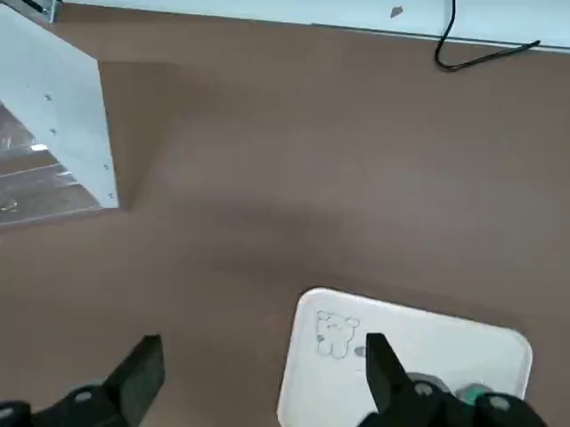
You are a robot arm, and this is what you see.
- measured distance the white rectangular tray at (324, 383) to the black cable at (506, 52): 50.5 cm
